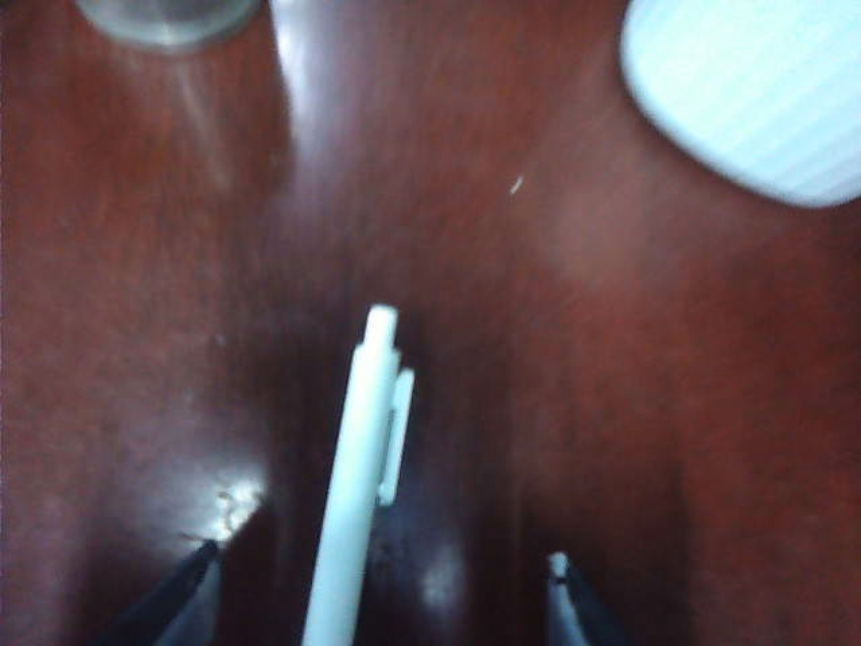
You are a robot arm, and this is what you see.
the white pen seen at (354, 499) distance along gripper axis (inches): 0.8
